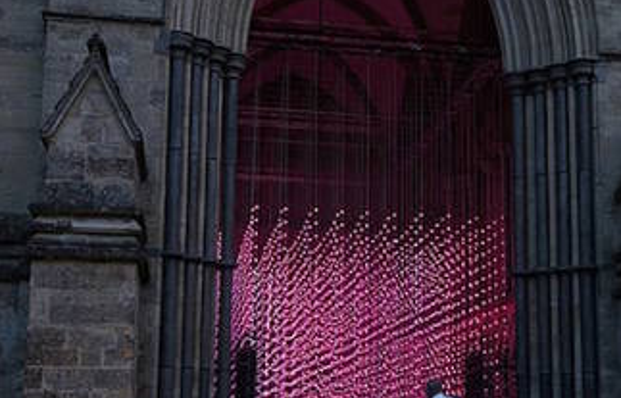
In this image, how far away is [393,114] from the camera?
16245mm

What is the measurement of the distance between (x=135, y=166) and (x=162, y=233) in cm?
167

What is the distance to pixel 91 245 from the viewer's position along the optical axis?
935 centimetres

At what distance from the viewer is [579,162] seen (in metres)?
12.2

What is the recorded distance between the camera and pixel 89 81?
9.78 meters

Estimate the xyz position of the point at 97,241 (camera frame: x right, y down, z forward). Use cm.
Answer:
(-174, 35, 940)

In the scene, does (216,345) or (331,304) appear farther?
(331,304)

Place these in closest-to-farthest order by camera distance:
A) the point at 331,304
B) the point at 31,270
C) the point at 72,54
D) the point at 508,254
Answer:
the point at 31,270, the point at 72,54, the point at 508,254, the point at 331,304

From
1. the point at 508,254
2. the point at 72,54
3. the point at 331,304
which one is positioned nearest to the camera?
the point at 72,54

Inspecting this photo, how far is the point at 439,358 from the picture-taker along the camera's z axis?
16531 mm

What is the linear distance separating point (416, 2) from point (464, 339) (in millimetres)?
6615

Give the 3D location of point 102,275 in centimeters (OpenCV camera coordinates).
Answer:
(-169, 63, 933)

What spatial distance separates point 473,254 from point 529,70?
405 cm

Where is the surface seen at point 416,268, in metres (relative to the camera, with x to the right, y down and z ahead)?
(1.61, 1.06, 17.00)

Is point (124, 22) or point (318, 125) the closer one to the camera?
point (124, 22)

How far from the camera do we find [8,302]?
11001 millimetres

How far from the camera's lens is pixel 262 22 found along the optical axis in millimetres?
14595

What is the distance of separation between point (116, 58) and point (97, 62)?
1602mm

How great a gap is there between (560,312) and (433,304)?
5032 millimetres

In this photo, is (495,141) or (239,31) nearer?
(239,31)

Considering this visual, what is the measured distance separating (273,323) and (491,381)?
6.00m

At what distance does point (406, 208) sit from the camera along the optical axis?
16.5 m

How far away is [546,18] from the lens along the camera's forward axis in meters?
12.6
